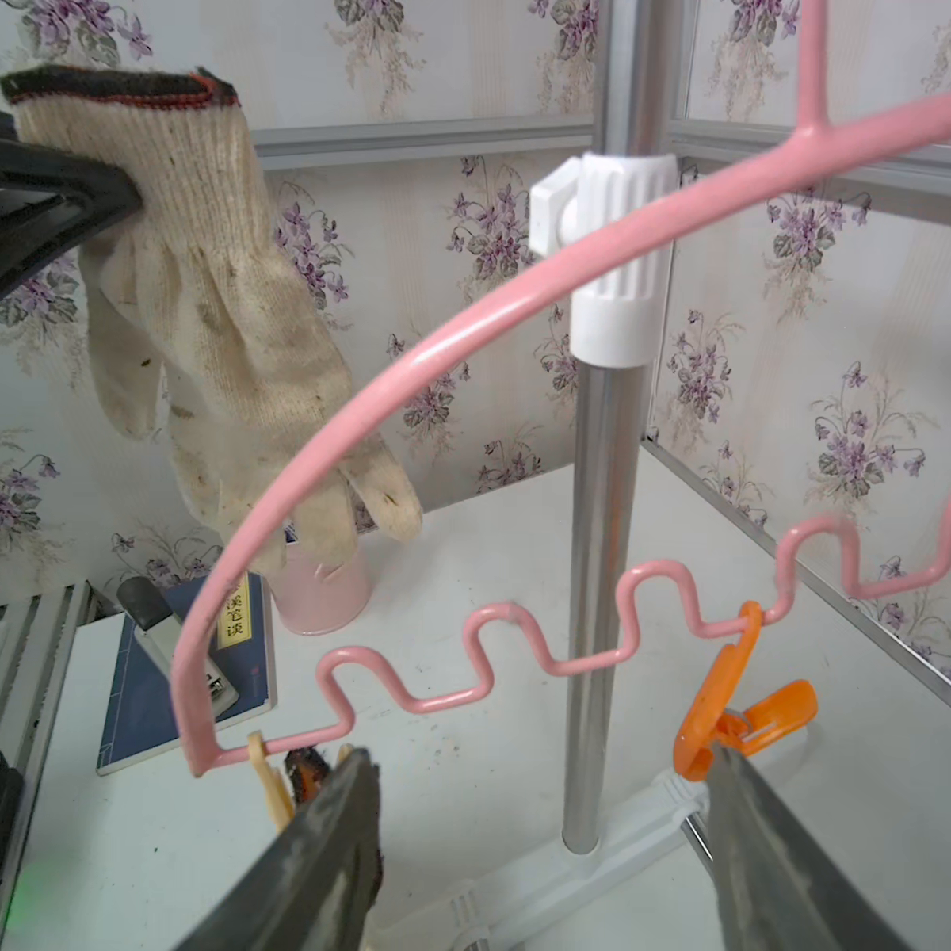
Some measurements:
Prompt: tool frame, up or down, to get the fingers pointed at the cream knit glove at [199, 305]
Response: up

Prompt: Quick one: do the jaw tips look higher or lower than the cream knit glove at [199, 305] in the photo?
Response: lower

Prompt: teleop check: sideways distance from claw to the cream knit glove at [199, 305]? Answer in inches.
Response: left: 5.2 inches

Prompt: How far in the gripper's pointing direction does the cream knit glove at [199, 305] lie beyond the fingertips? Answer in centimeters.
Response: 15.0 centimeters

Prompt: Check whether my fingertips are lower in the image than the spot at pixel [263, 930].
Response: no

